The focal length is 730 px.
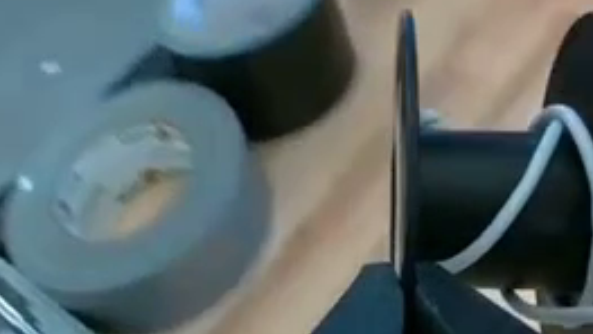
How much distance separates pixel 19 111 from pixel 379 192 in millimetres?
1794

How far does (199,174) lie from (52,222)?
0.083 meters

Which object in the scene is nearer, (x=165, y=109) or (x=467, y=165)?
(x=467, y=165)

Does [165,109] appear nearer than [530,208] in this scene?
No

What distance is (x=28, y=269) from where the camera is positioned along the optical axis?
1.214 ft

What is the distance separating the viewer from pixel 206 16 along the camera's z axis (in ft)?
1.429

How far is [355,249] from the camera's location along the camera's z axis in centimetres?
37.8

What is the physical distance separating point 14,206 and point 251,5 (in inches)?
6.84

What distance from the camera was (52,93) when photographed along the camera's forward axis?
200.4 cm

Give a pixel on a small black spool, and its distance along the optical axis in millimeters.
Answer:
(458, 181), 126 millimeters

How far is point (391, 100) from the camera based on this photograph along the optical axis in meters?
0.436

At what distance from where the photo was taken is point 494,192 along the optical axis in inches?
4.91

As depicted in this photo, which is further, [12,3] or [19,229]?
[12,3]

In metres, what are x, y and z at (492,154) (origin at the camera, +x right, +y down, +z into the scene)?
(0.035, -0.002, 0.128)

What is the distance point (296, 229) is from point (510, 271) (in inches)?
10.71

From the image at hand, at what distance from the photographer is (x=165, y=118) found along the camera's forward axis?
1.341ft

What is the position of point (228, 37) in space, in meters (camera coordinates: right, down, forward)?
(-0.037, -0.072, 0.406)

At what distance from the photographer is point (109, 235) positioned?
413 millimetres
